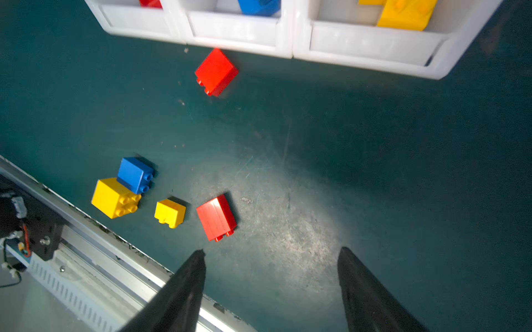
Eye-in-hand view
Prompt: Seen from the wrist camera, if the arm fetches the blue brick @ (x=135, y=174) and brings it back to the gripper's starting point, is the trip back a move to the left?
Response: no

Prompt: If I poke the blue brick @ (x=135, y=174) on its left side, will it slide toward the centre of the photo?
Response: yes

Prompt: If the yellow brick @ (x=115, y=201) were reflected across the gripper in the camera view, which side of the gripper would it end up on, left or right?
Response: right

